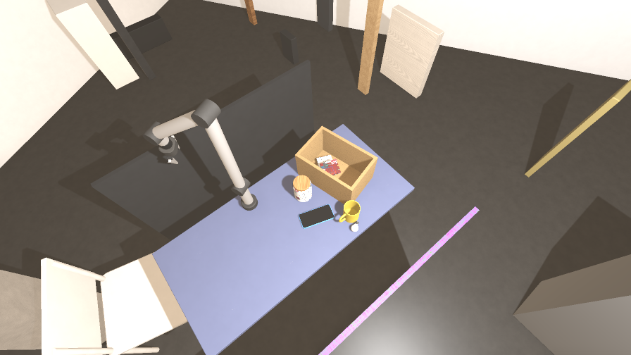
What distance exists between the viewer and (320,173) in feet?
4.218

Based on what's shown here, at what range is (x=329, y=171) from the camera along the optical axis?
1.371m

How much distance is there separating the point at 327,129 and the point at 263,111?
15.38 inches

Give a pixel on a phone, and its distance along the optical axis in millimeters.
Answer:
[316,216], 1337 millimeters

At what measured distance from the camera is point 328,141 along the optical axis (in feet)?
4.665

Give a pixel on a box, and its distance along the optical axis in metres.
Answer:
[331,167], 1.375 metres

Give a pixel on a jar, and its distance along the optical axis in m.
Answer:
[302,188], 1.282 m

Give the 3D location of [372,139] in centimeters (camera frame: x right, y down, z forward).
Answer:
(50.3, -33.6, 261.5)

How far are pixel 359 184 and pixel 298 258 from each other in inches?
15.93

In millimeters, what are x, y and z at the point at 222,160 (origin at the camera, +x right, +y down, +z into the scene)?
(-318, -57, 1025)

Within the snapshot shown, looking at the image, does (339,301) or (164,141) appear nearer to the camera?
(164,141)

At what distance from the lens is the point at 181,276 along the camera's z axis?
4.054 ft

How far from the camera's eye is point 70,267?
4.657ft

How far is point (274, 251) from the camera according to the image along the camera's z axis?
1.273m

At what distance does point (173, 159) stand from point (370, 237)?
147.4 centimetres

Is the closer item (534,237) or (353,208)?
(353,208)

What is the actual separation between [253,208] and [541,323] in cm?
176.3

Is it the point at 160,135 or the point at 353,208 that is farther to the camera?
the point at 353,208

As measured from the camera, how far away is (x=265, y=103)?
1.520m

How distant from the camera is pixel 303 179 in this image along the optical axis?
1304 millimetres

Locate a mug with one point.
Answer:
(351, 210)
